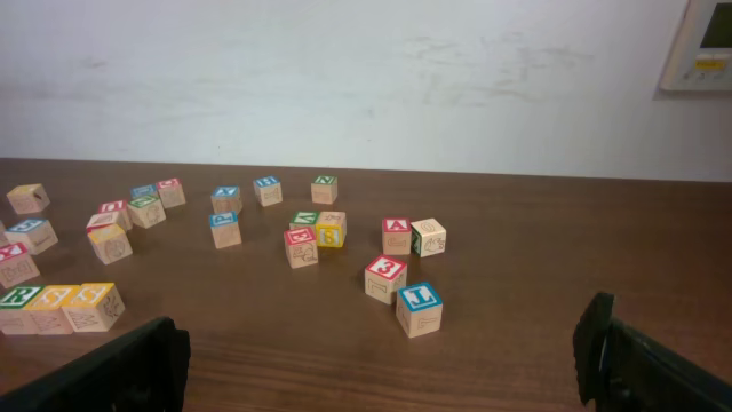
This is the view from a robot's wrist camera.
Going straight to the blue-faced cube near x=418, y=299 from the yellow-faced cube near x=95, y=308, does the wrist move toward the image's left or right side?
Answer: Right.
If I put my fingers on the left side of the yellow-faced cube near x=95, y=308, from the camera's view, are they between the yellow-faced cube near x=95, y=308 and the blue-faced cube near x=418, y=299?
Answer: No.
